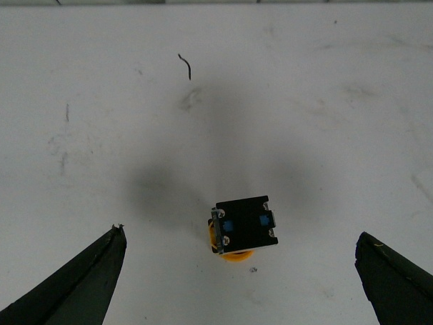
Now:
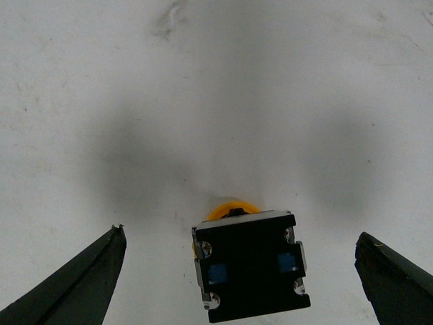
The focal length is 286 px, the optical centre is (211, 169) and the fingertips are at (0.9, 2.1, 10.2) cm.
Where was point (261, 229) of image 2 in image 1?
[251, 202]
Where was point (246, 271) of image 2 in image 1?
[243, 224]
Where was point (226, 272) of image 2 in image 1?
[232, 225]
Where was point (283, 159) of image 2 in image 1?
[263, 186]
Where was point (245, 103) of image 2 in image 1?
[238, 151]
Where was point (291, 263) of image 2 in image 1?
[267, 220]
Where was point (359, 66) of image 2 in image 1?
[310, 130]
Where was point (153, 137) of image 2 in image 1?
[177, 171]
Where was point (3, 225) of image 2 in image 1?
[69, 229]
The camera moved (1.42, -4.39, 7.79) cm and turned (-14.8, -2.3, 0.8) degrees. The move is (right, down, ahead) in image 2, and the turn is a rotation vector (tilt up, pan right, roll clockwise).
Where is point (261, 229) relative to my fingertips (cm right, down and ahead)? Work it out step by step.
Match in image 1: (251, 202)
Lens distortion: small
Corrected for the turn = (251, 202) rotated by (14.8, 2.3, -0.8) degrees = (263, 127)
Shift in y = 127 - 229 = -102 px
Pixels from centre = 127 - 169 = -42 px
Depth = (focal length × move down - pixels from centre × move ahead) / shift = (286 × (-4.39) - (-42) × 7.79) / (-102) = (-1255.54 - (-327.18)) / (-102) = -928.36 / (-102) = 9.1 cm
Right of the camera = (x - centre x) × depth / focal length = (261 - 211) × 9.1 / 286 = 1.6 cm
Down from the camera = (y - centre y) × depth / focal length = (229 - 169) × 9.1 / 286 = 1.9 cm
Offset = (right, down, depth) - fingertips = (1.6, 1.9, 9.1) - (0.9, 2.1, 10.2) = (0.7, -0.2, -1.1) cm
Between the fingers? yes
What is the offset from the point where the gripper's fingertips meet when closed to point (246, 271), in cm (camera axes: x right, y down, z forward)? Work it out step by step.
Match in image 1: (243, 224)
Lens distortion: small
Corrected for the turn = (243, 224) rotated by (14.8, 2.3, -0.8) degrees = (254, 149)
Shift in y = 149 - 271 = -122 px
Pixels from centre = 149 - 169 = -20 px
Depth = (focal length × move down - pixels from centre × move ahead) / shift = (286 × (-4.39) - (-20) × 7.79) / (-122) = (-1255.54 - (-155.8)) / (-122) = -1099.74 / (-122) = 9.0 cm
Right of the camera = (x - centre x) × depth / focal length = (246 - 211) × 9.0 / 286 = 1.1 cm
Down from the camera = (y - centre y) × depth / focal length = (271 - 169) × 9.0 / 286 = 3.2 cm
Offset = (right, down, depth) - fingertips = (1.1, 3.2, 9.0) - (0.9, 2.1, 10.2) = (0.2, 1.1, -1.2) cm
Between the fingers? yes
